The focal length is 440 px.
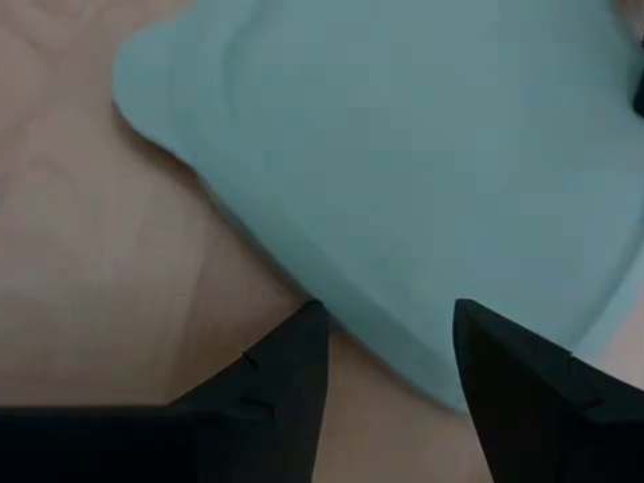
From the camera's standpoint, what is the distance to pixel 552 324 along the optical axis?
13.7 cm

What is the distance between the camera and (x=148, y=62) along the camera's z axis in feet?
0.36

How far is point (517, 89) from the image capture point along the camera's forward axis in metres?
0.15

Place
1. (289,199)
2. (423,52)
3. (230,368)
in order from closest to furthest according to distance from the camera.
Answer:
(230,368) < (289,199) < (423,52)

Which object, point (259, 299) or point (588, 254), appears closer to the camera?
point (259, 299)

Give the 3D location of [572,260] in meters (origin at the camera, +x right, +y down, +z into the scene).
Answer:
(0.087, 0.007, 0.145)

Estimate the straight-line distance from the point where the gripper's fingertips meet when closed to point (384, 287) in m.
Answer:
0.01

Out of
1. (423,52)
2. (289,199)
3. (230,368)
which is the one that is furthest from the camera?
(423,52)

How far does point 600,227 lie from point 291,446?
0.463 feet

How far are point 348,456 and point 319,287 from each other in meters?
0.04

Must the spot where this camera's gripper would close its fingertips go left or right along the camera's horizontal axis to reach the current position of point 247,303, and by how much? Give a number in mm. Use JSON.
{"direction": "left", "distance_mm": 37}

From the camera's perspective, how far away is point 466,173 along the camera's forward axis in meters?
0.14

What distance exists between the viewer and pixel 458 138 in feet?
0.45

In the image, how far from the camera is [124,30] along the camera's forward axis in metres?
0.11

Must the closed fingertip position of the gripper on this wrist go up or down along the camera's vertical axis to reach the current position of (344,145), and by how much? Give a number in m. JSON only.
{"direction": "up", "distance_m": 0.046}

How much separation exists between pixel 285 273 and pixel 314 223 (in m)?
0.01

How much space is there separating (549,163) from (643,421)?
4.88 inches

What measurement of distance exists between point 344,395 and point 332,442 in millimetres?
12

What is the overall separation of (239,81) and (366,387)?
0.293 feet

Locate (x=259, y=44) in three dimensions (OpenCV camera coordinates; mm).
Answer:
(-17, -54, 121)

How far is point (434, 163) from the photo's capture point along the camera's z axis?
5.20 inches

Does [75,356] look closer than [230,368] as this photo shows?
No

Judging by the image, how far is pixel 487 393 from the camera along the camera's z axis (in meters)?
0.08

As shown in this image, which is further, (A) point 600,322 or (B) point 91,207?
(A) point 600,322

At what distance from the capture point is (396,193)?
0.13 metres

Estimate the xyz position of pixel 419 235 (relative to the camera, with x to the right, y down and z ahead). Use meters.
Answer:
(0.029, -0.002, 0.127)

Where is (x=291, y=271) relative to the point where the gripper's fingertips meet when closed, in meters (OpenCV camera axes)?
(-0.026, -0.011, 0.005)
